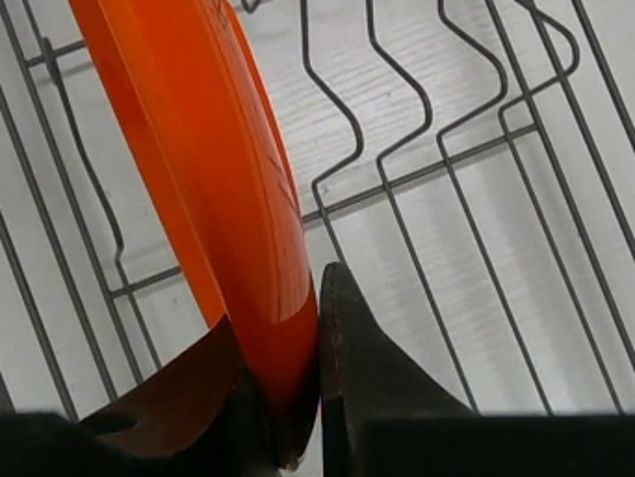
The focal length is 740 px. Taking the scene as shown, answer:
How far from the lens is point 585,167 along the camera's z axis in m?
0.35

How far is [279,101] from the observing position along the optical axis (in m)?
0.35

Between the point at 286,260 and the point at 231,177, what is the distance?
16mm

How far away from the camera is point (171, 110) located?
8.4 centimetres

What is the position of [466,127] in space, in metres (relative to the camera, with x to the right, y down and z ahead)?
(0.072, -0.054, 0.352)

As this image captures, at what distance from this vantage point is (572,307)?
1.155ft

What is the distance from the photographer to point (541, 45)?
0.35m

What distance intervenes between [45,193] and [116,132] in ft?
0.14

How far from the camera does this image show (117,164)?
1.129 ft

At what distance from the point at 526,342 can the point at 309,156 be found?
13.6 centimetres

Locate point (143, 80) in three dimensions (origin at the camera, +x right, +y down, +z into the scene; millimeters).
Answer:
(-20, -18, 83)

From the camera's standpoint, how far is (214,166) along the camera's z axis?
88 mm

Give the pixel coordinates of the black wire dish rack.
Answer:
[515, 143]

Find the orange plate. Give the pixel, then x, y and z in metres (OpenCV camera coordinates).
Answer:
(153, 41), at (-0.019, -0.022, 0.082)

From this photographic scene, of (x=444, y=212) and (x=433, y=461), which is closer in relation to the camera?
(x=433, y=461)

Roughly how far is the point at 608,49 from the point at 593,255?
0.336ft

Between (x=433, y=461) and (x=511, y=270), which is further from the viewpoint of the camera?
(x=511, y=270)

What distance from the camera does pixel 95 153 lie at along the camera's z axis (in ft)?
1.13

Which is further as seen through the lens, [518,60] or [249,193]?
[518,60]
